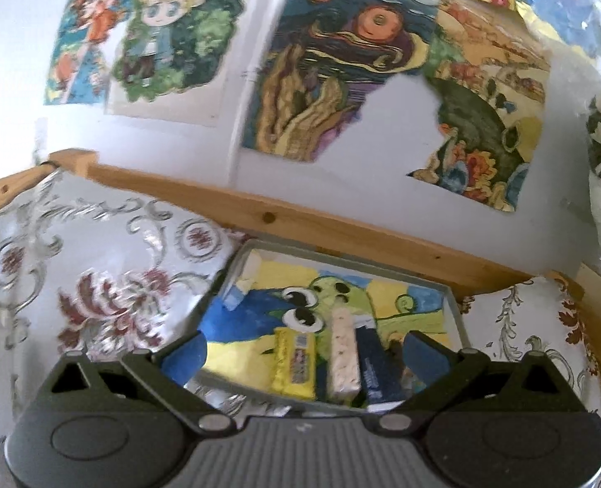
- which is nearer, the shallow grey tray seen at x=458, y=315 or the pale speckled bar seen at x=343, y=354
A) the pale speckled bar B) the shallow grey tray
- A) the pale speckled bar
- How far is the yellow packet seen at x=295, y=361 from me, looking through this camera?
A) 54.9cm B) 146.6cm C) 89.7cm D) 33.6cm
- D) 33.6cm
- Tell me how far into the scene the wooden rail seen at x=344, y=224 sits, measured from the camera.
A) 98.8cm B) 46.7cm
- B) 46.7cm
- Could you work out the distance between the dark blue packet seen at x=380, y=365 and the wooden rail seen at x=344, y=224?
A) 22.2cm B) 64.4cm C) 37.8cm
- A) 22.2cm
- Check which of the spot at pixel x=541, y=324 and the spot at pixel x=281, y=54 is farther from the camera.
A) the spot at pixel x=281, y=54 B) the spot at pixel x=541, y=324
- A) the spot at pixel x=281, y=54
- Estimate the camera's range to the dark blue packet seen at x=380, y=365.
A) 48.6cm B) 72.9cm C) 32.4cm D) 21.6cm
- C) 32.4cm
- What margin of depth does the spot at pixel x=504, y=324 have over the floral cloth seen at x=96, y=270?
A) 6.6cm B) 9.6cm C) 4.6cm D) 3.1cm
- A) 6.6cm
